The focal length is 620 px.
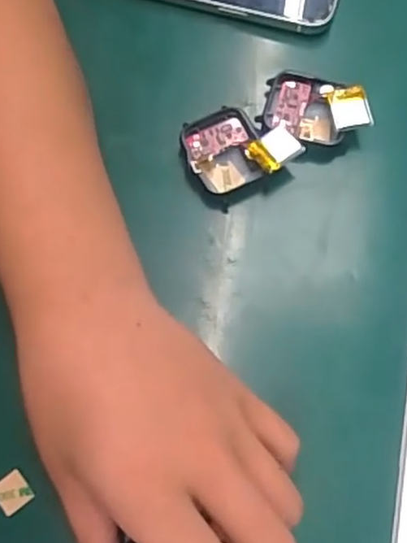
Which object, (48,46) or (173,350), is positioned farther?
(48,46)

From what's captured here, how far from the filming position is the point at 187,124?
322 mm

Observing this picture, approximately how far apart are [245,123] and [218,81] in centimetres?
2.8

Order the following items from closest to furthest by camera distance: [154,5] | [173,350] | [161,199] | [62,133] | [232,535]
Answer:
[232,535] < [173,350] < [62,133] < [161,199] < [154,5]

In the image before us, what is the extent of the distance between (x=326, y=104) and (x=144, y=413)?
189mm

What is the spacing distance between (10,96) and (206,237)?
112 millimetres

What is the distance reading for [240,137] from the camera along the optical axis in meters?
0.32

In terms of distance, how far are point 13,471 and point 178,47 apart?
23.4 cm

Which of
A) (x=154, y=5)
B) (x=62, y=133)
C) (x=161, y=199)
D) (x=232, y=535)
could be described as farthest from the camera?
(x=154, y=5)

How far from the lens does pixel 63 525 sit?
0.28 meters

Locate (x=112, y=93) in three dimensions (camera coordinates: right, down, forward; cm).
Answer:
(-4.8, -9.3, 33.3)

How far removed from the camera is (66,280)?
0.24m

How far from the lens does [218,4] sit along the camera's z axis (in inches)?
13.43

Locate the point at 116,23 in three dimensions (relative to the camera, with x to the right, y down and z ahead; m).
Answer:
(-0.048, -0.136, 0.350)

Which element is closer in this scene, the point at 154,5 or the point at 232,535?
the point at 232,535

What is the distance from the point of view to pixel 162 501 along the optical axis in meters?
0.21

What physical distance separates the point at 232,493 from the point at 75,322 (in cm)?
8.7

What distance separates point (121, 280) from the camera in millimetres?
255

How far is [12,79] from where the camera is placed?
10.27 inches

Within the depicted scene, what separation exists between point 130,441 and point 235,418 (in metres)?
0.05

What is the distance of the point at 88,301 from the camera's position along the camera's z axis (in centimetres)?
24.2

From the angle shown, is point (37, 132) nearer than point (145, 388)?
No

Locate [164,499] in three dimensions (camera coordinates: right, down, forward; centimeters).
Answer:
(-1.4, 7.9, 21.0)
